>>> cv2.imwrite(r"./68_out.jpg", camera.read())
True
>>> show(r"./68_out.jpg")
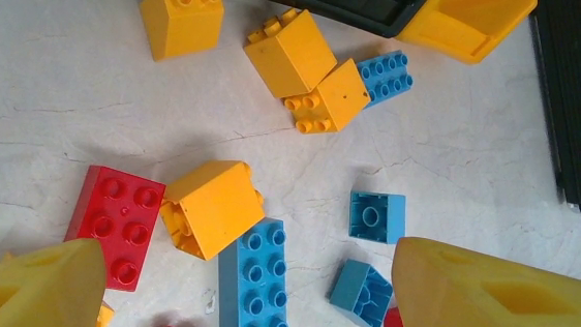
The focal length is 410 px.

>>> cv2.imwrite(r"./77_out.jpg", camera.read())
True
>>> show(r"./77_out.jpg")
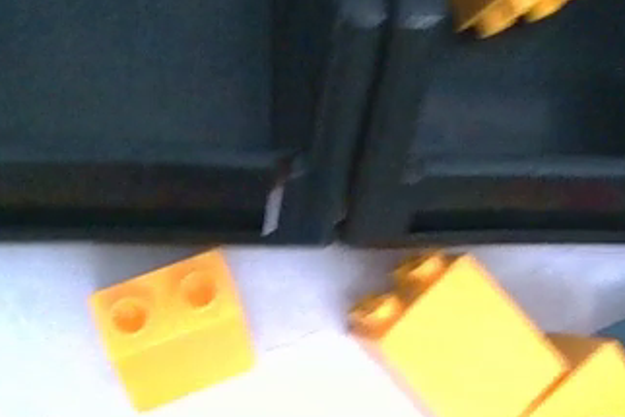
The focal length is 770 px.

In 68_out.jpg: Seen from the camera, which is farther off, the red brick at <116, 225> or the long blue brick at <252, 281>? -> The long blue brick.
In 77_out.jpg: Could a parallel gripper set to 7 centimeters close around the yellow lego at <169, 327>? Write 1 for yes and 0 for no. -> 1
